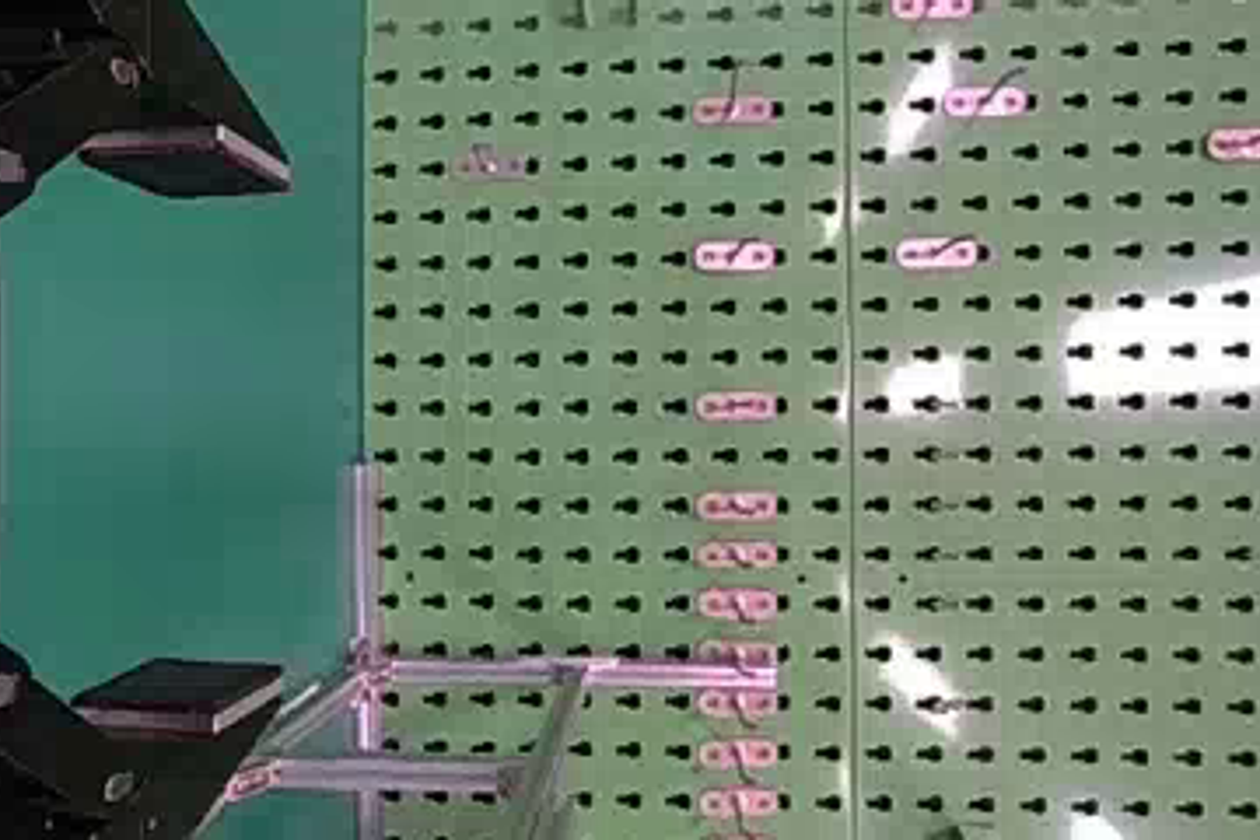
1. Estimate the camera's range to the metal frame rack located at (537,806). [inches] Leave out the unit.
18.8
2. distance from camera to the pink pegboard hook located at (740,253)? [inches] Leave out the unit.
29.8
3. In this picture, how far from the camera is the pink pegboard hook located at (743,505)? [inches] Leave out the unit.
29.8
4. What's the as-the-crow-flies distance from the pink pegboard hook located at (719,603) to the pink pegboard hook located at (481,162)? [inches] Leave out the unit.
20.1
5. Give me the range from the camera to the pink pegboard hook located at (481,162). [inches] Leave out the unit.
30.6
